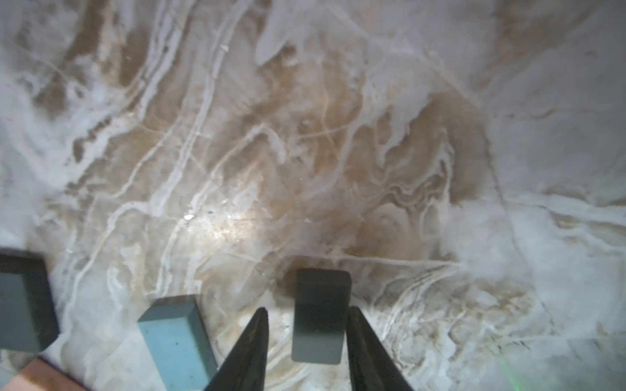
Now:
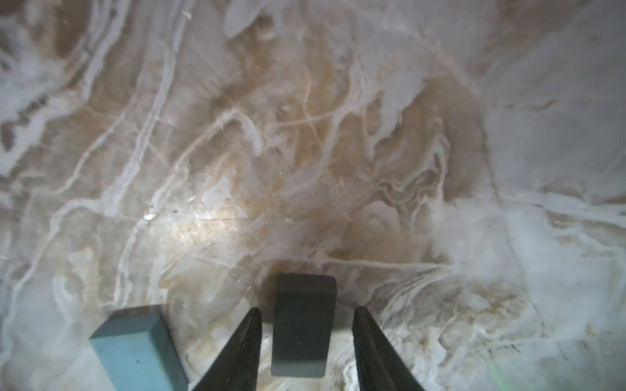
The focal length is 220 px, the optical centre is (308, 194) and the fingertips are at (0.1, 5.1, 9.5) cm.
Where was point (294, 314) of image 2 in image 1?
[312, 305]
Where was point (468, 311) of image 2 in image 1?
[476, 307]
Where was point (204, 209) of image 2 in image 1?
[235, 210]
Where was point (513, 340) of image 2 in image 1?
[523, 337]
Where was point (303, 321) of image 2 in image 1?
[321, 311]
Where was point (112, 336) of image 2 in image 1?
[156, 320]
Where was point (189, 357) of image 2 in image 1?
[218, 343]
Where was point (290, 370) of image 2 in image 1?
[309, 357]
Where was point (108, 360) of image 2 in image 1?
[151, 341]
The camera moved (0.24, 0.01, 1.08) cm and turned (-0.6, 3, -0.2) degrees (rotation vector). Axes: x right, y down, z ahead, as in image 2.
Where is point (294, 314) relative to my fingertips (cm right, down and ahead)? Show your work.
Match in image 1: (312, 305)
Lens distortion: small
Without the rotation = (312, 305) rotated by (0.6, -3, 0.2) degrees = (300, 302)
Shift in y = 302 − 314 = -12 px
Pixels from centre = 302 − 194 = 108 px
Depth = (focal length × move down − pixels from centre × move ahead) / shift = (220 × 0.01 − 108 × 1.08) / (-12) = (2.2 − 116.64) / (-12) = -114.44 / (-12) = 9.5 cm
Right of the camera ≈ -0.6 cm
Down from the camera ≈ 4.9 cm
Offset = (right, down, depth) − fingertips = (-0.6, 4.9, 9.5) − (0.1, 5.1, 9.5) = (-0.7, -0.2, 0.0) cm
If I closed now, would that point be between the fingertips? yes
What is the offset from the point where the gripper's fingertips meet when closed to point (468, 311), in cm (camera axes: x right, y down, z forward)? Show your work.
Match in image 1: (476, 307)
Lens distortion: small
Without the rotation = (476, 307) rotated by (0.6, -3, 0.2) degrees = (457, 301)
Shift in x = 457 − 468 = -11 px
Pixels from centre = 457 − 308 = 149 px
Depth = (focal length × move right − pixels from centre × move ahead) / shift = (220 × 0.24 − 149 × 1.08) / (-11) = (52.8 − 160.92) / (-11) = -108.12 / (-11) = 9.8 cm
Right of the camera ≈ 7.1 cm
Down from the camera ≈ 4.9 cm
Offset = (right, down, depth) − fingertips = (7.1, 4.9, 9.8) − (0.1, 5.1, 9.5) = (7.0, -0.2, 0.3) cm
If I closed now, would that point be between the fingertips? no
